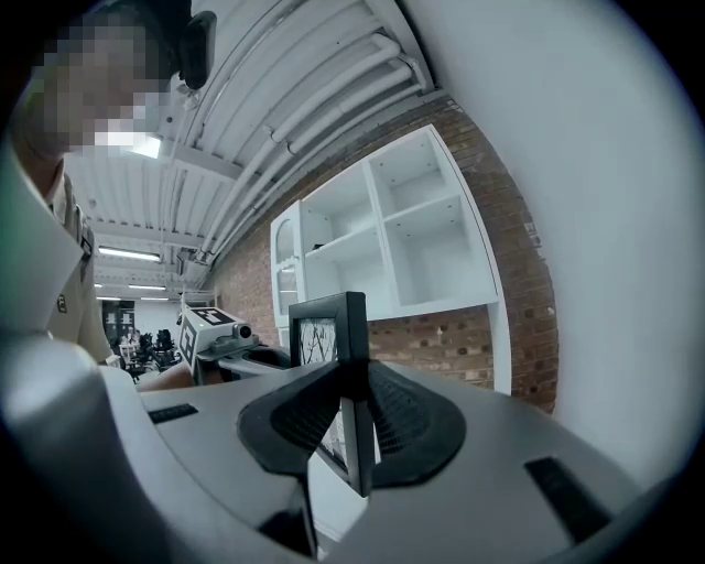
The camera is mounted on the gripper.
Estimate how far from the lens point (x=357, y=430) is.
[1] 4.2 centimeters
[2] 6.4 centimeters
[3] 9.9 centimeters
[3] 9.9 centimeters
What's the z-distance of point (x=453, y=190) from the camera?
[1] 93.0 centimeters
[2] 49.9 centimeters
[2] 49.9 centimeters
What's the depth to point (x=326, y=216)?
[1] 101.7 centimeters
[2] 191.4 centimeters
[1] 101.7 centimeters
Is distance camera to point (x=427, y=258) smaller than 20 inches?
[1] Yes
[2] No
[2] No
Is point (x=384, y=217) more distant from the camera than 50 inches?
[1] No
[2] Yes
[1] No
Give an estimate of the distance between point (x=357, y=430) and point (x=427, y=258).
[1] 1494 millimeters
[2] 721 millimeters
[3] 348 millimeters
[2] 721 millimeters
